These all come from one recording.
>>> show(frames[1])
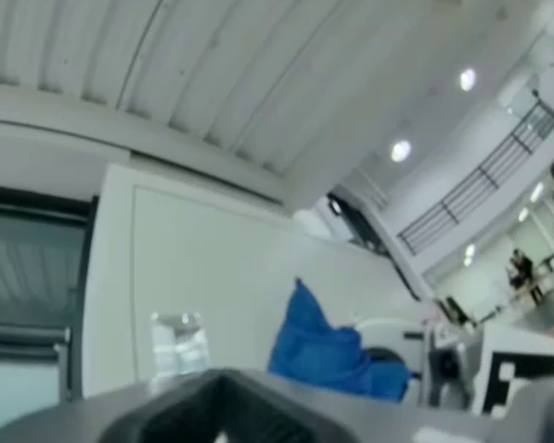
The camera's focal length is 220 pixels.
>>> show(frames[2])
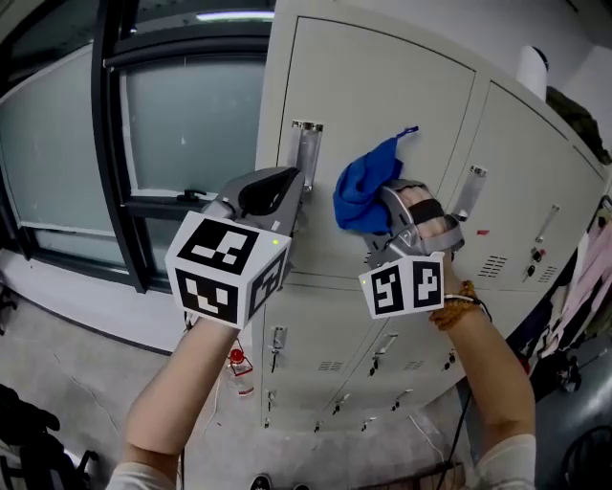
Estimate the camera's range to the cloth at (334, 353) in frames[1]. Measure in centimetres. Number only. 12.2
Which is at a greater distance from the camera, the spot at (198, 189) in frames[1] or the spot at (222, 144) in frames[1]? spot at (222, 144) in frames[1]
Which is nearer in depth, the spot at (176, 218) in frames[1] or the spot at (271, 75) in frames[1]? spot at (176, 218) in frames[1]
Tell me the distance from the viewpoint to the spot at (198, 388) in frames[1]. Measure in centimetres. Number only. 7.3
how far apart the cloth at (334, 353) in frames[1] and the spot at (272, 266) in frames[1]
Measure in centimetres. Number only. 16.0
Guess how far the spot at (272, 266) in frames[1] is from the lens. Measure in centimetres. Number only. 27.4
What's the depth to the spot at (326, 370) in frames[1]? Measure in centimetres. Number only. 11.5
